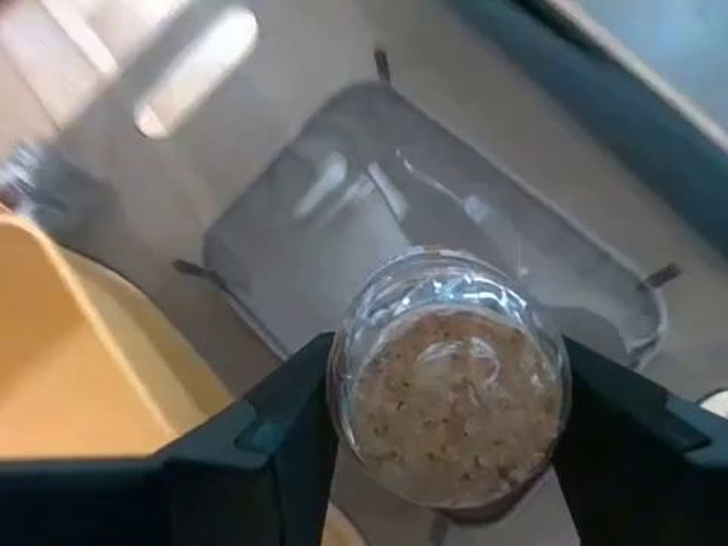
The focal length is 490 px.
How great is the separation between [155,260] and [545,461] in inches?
8.20

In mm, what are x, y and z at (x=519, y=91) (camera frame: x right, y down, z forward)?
(70, -81, 217)

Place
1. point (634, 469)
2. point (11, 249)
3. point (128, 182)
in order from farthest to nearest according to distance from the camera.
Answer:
point (128, 182)
point (11, 249)
point (634, 469)

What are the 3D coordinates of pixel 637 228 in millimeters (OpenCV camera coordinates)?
(112, -18, 194)

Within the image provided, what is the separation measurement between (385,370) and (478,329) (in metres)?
0.01

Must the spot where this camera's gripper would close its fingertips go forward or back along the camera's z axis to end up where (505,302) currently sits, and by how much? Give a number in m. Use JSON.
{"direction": "back", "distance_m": 0.032}

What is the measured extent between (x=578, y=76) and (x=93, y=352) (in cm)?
24.8

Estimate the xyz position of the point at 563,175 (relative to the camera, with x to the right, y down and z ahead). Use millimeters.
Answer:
(85, -42, 205)

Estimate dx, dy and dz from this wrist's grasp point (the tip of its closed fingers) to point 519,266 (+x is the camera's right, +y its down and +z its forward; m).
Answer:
(0.049, -0.021, 0.093)

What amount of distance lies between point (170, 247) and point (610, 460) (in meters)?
0.21

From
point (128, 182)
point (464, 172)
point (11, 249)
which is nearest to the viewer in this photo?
point (11, 249)

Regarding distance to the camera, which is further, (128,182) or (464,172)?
(128,182)

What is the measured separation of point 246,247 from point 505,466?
177 millimetres

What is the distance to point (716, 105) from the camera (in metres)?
0.20

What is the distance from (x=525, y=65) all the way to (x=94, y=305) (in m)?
0.20

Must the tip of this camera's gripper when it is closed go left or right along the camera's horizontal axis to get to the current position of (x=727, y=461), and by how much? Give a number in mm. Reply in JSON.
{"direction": "right", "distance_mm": 25}

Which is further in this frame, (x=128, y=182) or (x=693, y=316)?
(x=128, y=182)

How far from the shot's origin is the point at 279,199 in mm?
230

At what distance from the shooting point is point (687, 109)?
188 mm

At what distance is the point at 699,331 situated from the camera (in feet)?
0.60

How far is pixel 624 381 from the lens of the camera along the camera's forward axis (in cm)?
7.7

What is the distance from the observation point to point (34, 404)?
22.9cm

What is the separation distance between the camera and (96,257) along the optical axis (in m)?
0.24

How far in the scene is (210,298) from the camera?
0.23 meters

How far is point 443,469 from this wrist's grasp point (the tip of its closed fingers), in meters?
0.04

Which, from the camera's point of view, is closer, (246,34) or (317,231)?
(317,231)

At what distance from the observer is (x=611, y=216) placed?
7.78 inches
